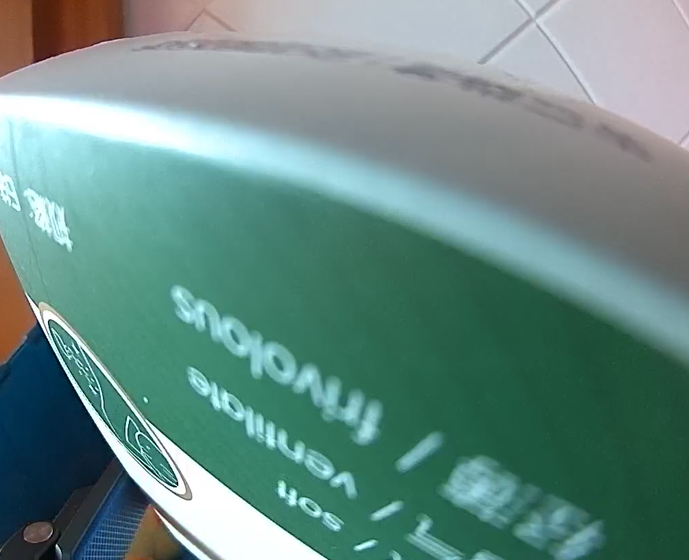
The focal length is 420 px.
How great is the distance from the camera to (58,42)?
498 millimetres

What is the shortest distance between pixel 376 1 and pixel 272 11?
17.5cm

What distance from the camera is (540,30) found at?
0.63m

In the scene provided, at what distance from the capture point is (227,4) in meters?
0.60

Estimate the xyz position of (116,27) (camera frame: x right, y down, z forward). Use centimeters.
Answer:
(-38.1, -47.1, 57.8)

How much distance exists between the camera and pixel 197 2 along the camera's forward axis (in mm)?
594

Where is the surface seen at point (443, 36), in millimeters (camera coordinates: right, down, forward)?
(182, -427, 640)

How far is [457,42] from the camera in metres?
0.64

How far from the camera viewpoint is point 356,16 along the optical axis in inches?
24.58

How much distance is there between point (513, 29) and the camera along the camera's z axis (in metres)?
0.63

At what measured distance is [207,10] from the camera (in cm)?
60.2

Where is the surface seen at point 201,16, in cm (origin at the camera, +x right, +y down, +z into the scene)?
(-22.9, -47.0, 60.5)

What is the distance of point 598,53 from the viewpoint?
63.8 centimetres
